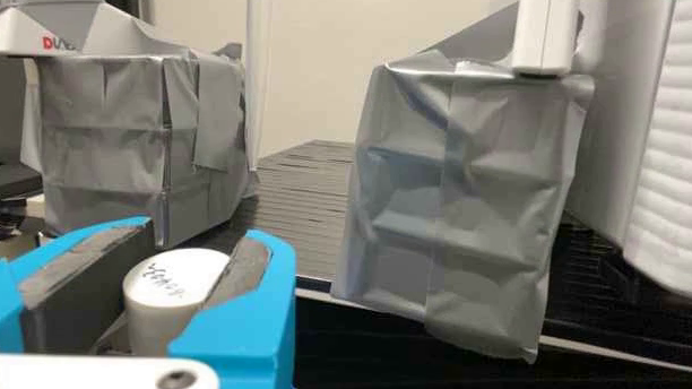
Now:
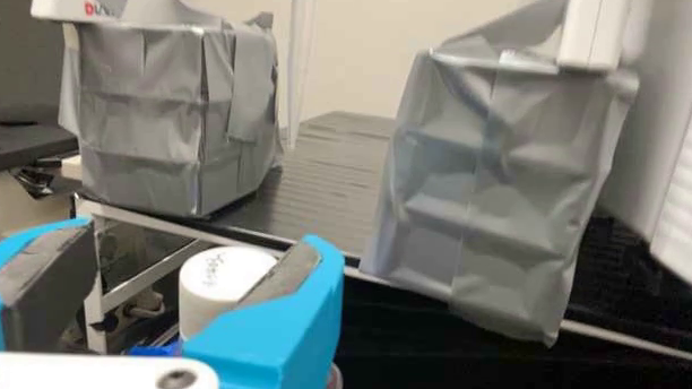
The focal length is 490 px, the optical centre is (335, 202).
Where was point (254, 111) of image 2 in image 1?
[223, 139]
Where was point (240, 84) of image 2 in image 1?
[205, 111]
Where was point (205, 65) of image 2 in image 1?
[166, 92]
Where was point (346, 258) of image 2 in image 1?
[319, 283]
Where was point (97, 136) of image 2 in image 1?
[60, 171]
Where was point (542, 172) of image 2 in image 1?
[506, 181]
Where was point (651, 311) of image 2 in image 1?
[634, 322]
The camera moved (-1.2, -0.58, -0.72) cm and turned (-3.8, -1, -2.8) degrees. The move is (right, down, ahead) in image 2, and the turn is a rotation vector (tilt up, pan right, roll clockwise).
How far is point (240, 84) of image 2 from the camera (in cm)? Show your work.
In image 1: (205, 111)
Lens distortion: small
With the camera's turn undone = (205, 111) rotated by (3.8, 1, 2.8) degrees = (218, 71)
Shift in x = 218 − 240 = -22 px
Pixels from centre = 218 − 335 = -117 px
Depth = (focal length × move right − pixels from centre × move ahead) / shift = (490 × (-1.2) − (-117) × (-0.72)) / (-22) = (-588 − 84.24) / (-22) = -672.24 / (-22) = 30.6 cm
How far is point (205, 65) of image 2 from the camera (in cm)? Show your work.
In image 1: (166, 92)
Lens distortion: small
With the camera's turn undone = (166, 92) rotated by (3.8, 1, 2.8) degrees = (179, 50)
Shift in x = 179 − 205 = -26 px
Pixels from centre = 179 − 335 = -156 px
Depth = (focal length × move right − pixels from centre × move ahead) / shift = (490 × (-1.2) − (-156) × (-0.72)) / (-26) = (-588 − 112.32) / (-26) = -700.32 / (-26) = 26.9 cm
